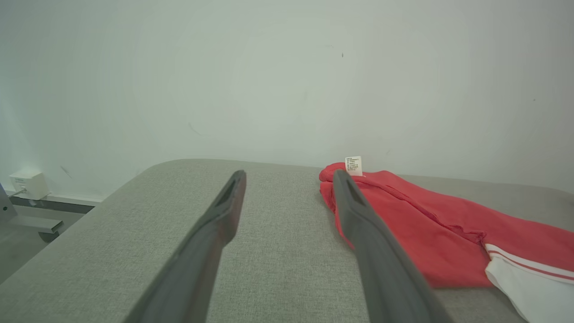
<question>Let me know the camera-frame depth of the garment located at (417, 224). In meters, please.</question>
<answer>0.280</answer>
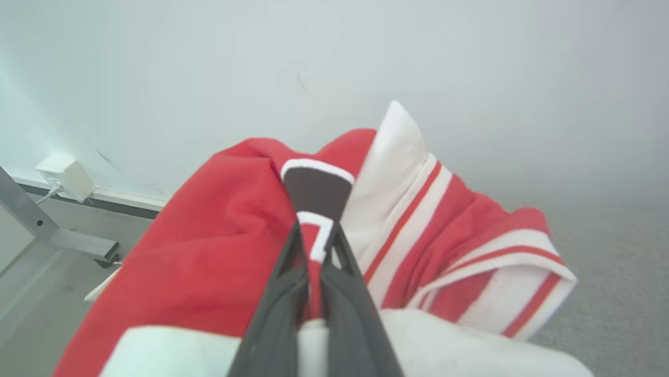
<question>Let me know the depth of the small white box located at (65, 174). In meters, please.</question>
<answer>0.650</answer>
